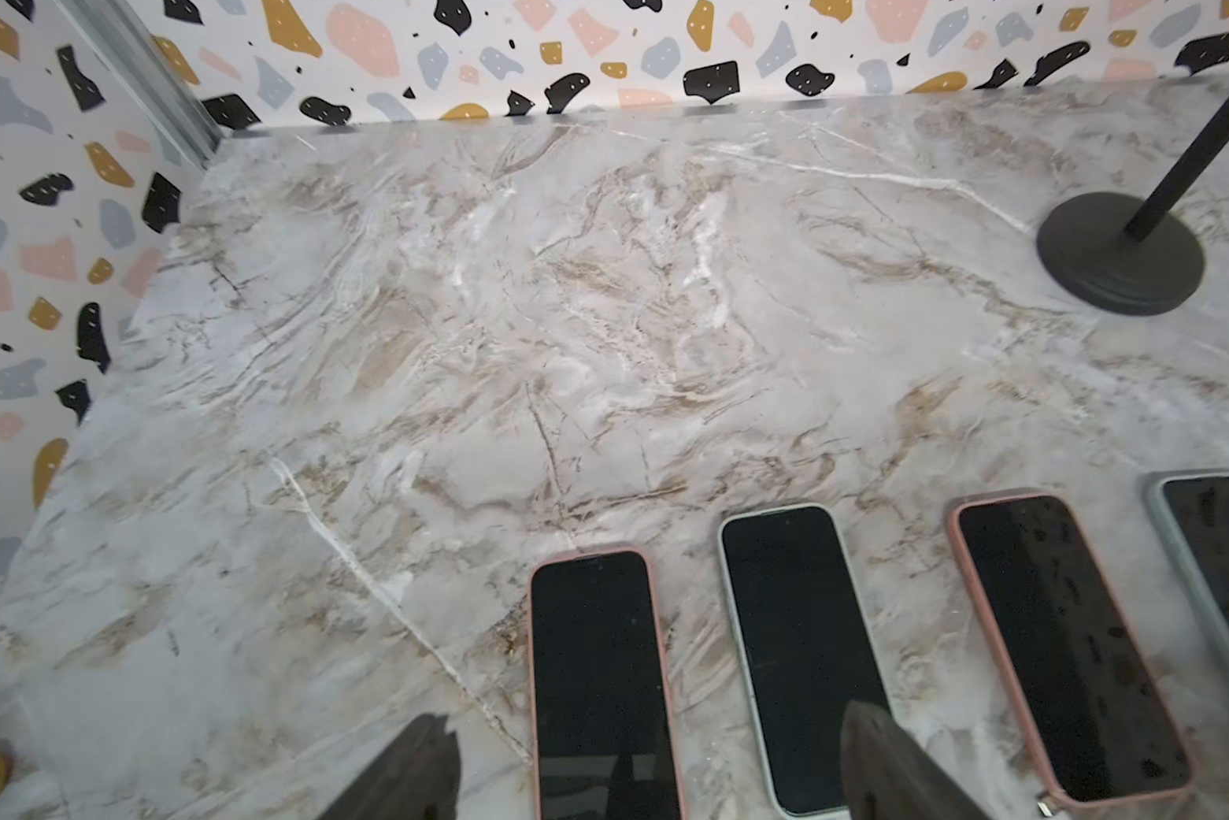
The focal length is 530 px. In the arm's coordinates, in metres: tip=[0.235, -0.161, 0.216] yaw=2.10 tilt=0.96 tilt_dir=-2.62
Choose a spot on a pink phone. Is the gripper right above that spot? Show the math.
Pink phone: at (609, 806)
Spot straight below the gripper: (646, 741)
Gap right in the image ≈ -0.019 m
Gap up in the image ≈ -0.026 m
Image right, in the arm's axes = (cos(yaw), sin(yaw)) = (cos(2.10), sin(2.10)) = (-0.505, 0.863)
Image up, in the arm's axes = (-sin(yaw), cos(yaw)) = (-0.863, -0.505)
Move = gap right × image right + gap up × image up = -0.019 × (-0.505, 0.863) + (-0.026) × (-0.863, -0.505) = (0.032, -0.003) m
Target = tip + move = (0.235, -0.161) + (0.032, -0.003) = (0.267, -0.164) m
Distance to move = √(0.032² + (-0.003)²) = 0.032 m
Lined up (within 0.02 m)? 0.032 ≥ 0.02, so no
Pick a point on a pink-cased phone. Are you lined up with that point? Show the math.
Pink-cased phone: at (1014, 494)
Spot straight below the gripper: (646, 741)
Gap right in the image ≈ 0.233 m
Gap up in the image ≈ 0.129 m
Image right, in the arm's axes = (cos(yaw), sin(yaw)) = (cos(2.10), sin(2.10)) = (-0.505, 0.863)
Image up, in the arm's axes = (-sin(yaw), cos(yaw)) = (-0.863, -0.505)
Move = gap right × image right + gap up × image up = 0.233 × (-0.505, 0.863) + 0.129 × (-0.863, -0.505) = (-0.229, 0.136) m
Target = tip + move = (0.235, -0.161) + (-0.229, 0.136) = (0.006, -0.025) m
Distance to move = √((-0.229)² + 0.136²) = 0.266 m
Lined up (within 0.02 m)? 0.266 ≥ 0.02, so no
